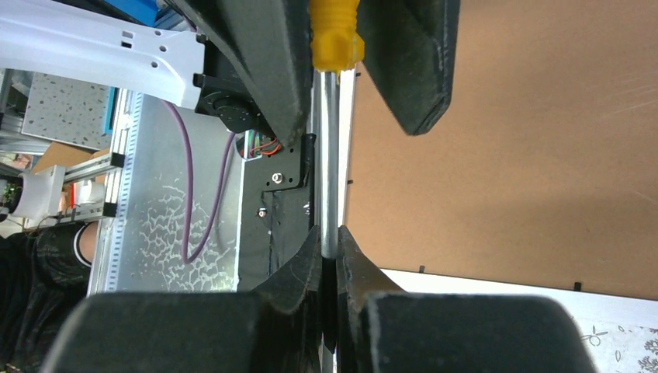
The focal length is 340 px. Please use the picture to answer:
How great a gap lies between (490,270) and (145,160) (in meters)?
0.656

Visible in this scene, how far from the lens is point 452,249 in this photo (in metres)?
0.302

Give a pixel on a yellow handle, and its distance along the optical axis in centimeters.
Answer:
(335, 35), 7.9 centimeters

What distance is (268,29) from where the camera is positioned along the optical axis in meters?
0.062

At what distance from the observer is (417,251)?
0.320 meters

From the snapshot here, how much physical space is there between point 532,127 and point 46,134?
7.200 ft

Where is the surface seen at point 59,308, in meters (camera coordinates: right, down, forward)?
(-0.733, 0.316, 0.891)

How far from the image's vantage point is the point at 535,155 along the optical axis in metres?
0.278

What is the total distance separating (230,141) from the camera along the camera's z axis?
0.525m

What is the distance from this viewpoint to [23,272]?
91.7 cm

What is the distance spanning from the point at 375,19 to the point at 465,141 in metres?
0.252

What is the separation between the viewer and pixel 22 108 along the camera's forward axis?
1.702 meters

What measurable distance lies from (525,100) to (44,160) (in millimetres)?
2297

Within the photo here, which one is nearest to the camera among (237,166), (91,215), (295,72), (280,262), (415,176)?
(295,72)

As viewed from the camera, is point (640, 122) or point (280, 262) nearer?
point (640, 122)

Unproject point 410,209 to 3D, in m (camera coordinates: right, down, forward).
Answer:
(0.077, 0.019, 0.331)

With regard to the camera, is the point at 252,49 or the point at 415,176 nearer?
the point at 252,49

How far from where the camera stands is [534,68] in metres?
0.290
